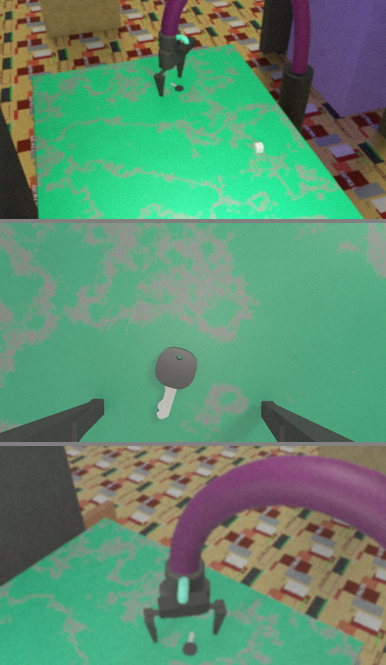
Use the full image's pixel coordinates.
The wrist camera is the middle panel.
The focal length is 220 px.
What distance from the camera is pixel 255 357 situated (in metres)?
0.142

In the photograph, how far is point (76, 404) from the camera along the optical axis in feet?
0.473

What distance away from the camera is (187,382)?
5.49 inches

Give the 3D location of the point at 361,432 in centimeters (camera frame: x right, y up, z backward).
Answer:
(10.9, -6.4, -14.4)

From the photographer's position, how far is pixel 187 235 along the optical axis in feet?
0.452

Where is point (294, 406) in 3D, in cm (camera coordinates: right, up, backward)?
(6.5, -4.7, -14.3)

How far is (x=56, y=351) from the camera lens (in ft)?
0.467

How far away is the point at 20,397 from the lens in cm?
14.4

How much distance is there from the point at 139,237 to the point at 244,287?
0.072 metres

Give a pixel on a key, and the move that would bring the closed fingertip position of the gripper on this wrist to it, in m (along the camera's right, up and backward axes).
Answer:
(173,375), offset (-0.005, 0.021, 0.002)

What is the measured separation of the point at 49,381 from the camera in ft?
0.471

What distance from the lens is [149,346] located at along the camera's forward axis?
0.142 metres

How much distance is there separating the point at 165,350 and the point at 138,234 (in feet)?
0.241
